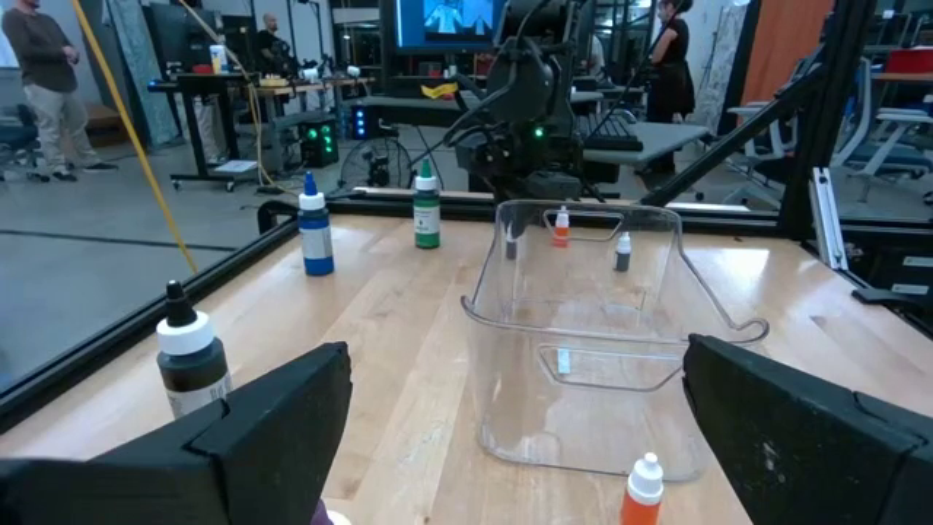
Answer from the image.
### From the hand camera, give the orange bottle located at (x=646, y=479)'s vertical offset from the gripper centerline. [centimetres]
Down: 12.4cm.

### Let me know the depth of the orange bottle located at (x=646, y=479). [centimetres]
~23.4cm.

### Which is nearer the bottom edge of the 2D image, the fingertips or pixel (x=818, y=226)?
The fingertips.

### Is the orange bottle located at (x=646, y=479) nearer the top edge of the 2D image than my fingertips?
No.

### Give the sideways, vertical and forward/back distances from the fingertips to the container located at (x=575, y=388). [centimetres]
Right: 5.0cm, then down: 10.5cm, then forward: 13.8cm.

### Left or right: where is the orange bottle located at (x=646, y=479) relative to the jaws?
Right.

